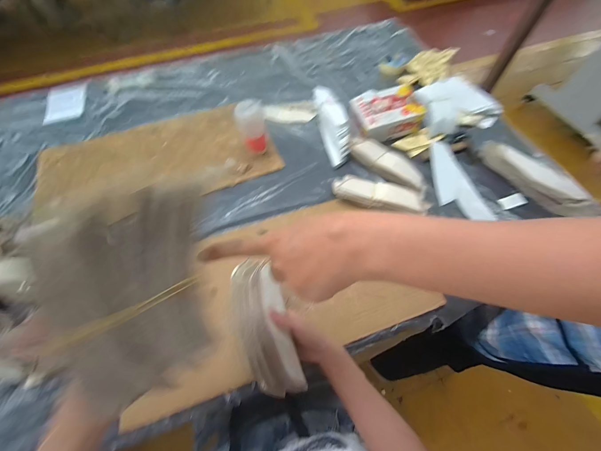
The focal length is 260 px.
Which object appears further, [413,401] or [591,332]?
[413,401]

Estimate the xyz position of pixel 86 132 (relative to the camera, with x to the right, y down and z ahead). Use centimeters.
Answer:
(-58.4, -25.5, 70.1)

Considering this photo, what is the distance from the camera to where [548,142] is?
5.827 ft

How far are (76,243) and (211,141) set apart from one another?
1.887 feet

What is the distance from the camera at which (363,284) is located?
1.630 feet

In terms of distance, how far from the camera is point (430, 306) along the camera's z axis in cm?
46.4

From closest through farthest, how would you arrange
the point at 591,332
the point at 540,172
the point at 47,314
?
the point at 47,314
the point at 591,332
the point at 540,172

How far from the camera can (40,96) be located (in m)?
0.748

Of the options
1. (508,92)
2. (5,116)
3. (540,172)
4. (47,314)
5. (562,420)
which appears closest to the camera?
(47,314)

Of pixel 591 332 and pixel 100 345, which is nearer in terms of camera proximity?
pixel 100 345

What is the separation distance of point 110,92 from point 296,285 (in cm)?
91.3

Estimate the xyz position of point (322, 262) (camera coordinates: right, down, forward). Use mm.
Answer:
(18, 30, 213)

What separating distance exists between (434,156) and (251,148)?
45.1 centimetres

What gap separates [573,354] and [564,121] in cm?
197.0

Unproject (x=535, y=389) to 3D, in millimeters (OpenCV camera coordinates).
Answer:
(913, 637, 999)

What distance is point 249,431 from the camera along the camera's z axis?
472 millimetres

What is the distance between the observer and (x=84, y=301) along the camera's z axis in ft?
0.585

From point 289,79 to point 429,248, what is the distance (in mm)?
811

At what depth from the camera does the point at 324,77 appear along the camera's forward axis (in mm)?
827

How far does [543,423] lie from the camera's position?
97.9 centimetres

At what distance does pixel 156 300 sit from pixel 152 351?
0.050 metres

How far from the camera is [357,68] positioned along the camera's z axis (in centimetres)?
84.3

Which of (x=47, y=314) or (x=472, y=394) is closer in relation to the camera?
(x=47, y=314)
